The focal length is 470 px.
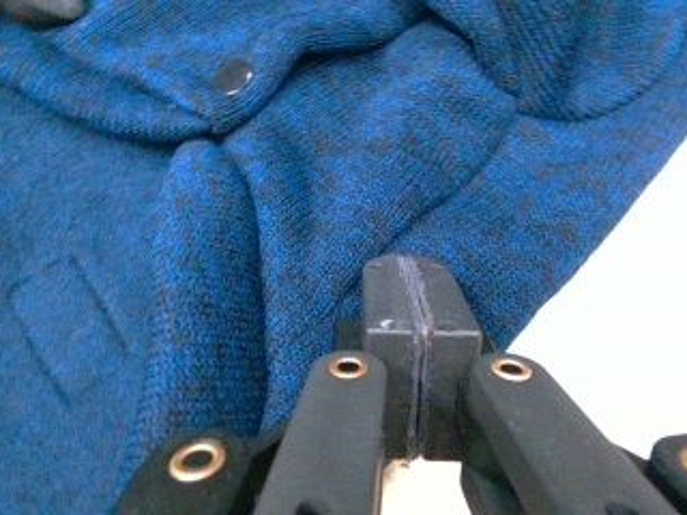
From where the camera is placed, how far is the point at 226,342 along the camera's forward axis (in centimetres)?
9.0

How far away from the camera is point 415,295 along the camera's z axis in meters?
0.082

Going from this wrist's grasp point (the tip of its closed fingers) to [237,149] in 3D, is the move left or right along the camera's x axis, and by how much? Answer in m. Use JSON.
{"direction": "left", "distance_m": 0.038}

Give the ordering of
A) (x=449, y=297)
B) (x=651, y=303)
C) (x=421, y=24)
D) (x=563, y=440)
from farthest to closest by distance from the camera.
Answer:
(x=421, y=24) → (x=651, y=303) → (x=449, y=297) → (x=563, y=440)

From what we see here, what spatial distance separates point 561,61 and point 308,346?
0.335ft

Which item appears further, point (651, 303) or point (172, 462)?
point (651, 303)

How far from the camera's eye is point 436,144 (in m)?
0.111

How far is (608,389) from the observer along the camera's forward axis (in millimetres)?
110

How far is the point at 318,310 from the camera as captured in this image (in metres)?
0.093

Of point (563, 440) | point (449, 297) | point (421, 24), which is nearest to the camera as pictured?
point (563, 440)

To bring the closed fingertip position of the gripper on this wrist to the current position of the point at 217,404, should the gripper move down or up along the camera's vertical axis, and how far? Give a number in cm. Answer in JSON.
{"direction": "down", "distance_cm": 2.0}

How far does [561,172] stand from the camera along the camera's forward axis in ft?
0.359

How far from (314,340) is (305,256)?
0.018 meters

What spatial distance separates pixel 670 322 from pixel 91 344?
13.5 centimetres

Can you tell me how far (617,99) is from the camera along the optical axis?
0.120 meters

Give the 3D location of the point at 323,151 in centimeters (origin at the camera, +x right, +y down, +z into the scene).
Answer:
(-0.5, -2.7, 11.7)

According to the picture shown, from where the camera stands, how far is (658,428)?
10.2cm

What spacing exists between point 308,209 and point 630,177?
0.076m

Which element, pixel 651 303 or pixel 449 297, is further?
pixel 651 303

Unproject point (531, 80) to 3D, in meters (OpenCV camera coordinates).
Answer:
(0.051, -0.048, 0.125)

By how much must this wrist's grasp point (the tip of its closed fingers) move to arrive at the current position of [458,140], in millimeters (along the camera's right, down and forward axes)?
(16, -35, 2)

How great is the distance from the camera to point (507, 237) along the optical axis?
0.320 ft

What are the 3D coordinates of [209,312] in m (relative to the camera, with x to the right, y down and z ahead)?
(-0.026, 0.011, 0.090)

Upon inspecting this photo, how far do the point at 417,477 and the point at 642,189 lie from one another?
0.271 feet

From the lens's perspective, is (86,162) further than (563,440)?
Yes

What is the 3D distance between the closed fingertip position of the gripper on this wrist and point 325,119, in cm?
4.8

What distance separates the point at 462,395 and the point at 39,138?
0.127 meters
